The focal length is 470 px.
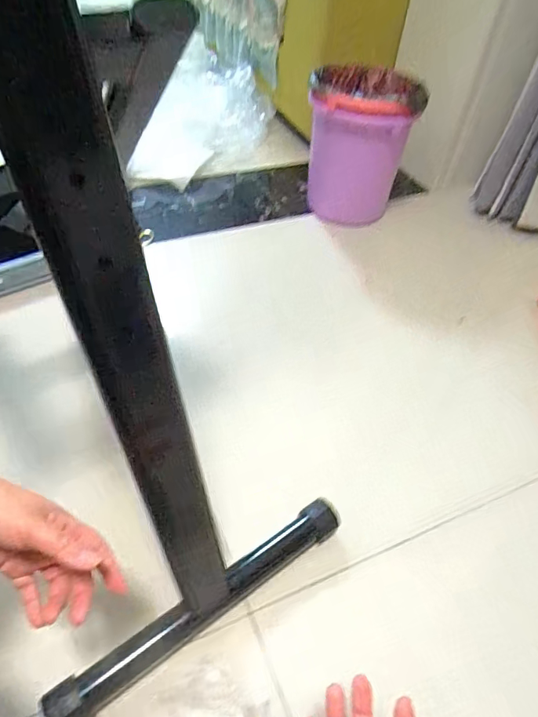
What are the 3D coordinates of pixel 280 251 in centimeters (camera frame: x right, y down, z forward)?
(2.8, -26.2, 115.8)

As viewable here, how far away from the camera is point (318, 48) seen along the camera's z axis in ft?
4.295

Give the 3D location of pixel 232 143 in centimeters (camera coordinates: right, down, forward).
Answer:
(-10.2, -60.1, 131.8)

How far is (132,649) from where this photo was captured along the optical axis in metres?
0.518

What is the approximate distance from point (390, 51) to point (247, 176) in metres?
0.520

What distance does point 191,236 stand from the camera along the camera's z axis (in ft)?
3.634

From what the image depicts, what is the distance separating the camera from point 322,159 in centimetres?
108.0

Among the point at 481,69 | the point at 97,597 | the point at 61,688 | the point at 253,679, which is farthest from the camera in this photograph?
the point at 481,69

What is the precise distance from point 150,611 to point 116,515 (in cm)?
21.2

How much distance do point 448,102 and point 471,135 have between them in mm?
102

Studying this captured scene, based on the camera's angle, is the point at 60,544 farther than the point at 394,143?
No

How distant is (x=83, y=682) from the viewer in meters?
0.497

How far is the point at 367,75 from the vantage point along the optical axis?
104.1 centimetres

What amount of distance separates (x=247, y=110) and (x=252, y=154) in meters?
0.116

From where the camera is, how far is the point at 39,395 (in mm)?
809

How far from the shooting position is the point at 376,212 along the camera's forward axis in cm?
112.3

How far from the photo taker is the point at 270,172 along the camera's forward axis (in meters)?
1.313

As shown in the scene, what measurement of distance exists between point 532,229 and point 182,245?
33.52 inches

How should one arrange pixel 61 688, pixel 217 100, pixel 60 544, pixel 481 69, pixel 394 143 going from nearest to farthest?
pixel 60 544
pixel 61 688
pixel 394 143
pixel 481 69
pixel 217 100

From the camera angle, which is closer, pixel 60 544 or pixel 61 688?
pixel 60 544

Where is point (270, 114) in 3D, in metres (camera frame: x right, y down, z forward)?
(0.006, -0.726, 1.403)

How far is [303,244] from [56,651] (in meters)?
0.928

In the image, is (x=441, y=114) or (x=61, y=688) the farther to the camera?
(x=441, y=114)
